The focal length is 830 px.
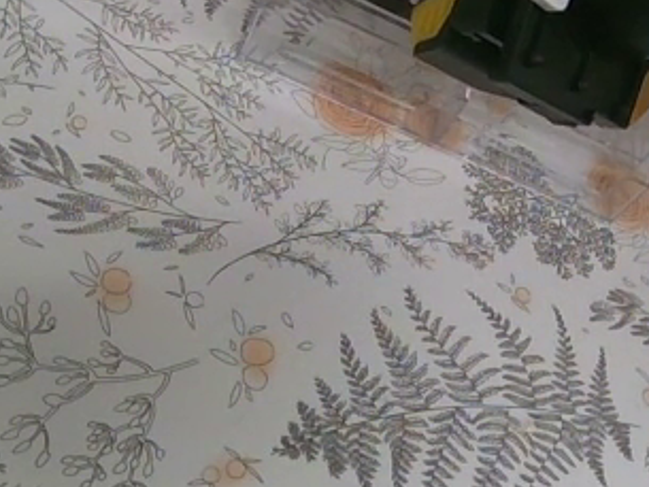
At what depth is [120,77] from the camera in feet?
1.117

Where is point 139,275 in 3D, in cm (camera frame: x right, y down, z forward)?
(-6.8, 1.2, 31.0)

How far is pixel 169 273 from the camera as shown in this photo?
0.314 m

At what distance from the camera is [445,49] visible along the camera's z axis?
279 mm

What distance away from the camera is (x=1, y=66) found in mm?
324

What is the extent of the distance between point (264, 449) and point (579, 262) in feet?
0.580

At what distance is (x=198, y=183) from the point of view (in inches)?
13.12

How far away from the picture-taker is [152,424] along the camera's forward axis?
0.290 meters

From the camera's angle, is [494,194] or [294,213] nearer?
[294,213]

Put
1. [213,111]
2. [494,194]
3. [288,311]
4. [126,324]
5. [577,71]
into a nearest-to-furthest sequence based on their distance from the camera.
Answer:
[577,71] → [126,324] → [288,311] → [213,111] → [494,194]

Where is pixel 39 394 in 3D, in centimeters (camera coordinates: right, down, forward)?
(-9.5, 5.0, 28.1)

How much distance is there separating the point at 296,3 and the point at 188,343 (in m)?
0.176

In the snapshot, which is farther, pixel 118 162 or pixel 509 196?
pixel 509 196

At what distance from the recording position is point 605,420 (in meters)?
0.355

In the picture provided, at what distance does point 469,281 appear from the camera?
0.359 meters

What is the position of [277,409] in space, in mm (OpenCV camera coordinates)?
(-17, 60, 307)

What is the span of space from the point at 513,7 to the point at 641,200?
19.1 cm

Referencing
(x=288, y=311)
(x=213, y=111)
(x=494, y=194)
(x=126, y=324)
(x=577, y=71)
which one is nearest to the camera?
(x=577, y=71)

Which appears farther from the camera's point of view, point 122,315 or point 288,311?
point 288,311

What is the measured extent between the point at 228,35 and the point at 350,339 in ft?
0.481

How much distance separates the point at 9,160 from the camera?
31.0 centimetres

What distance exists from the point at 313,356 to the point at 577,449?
119 millimetres

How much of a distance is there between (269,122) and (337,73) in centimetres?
4.6
